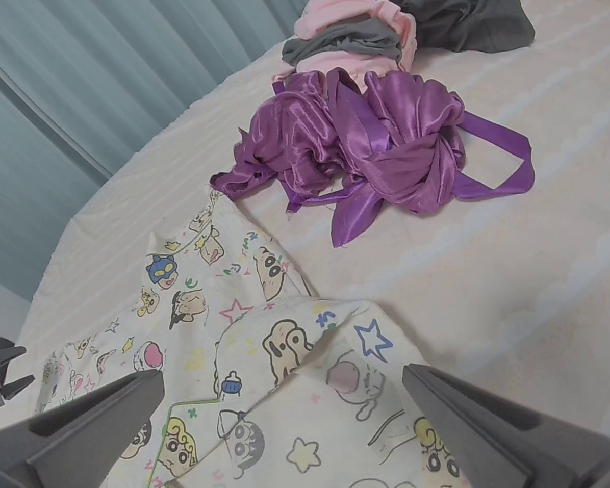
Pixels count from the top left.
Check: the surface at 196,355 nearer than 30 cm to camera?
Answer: yep
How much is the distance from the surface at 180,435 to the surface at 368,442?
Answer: about 14.7 cm
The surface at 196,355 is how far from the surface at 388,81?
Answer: about 28.9 cm
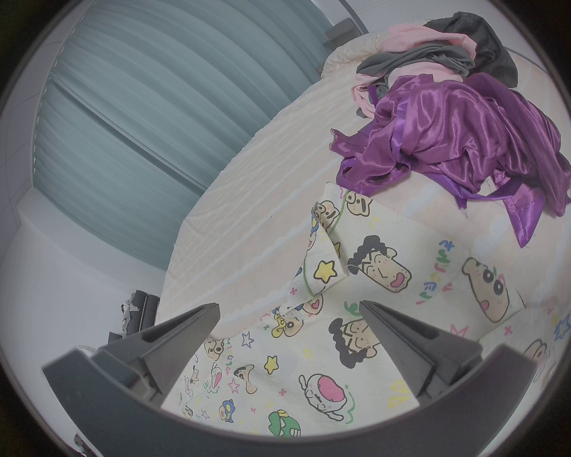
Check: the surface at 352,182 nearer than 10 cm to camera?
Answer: nope
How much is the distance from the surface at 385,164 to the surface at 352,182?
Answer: about 4.5 cm
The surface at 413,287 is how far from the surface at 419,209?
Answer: about 8.2 cm
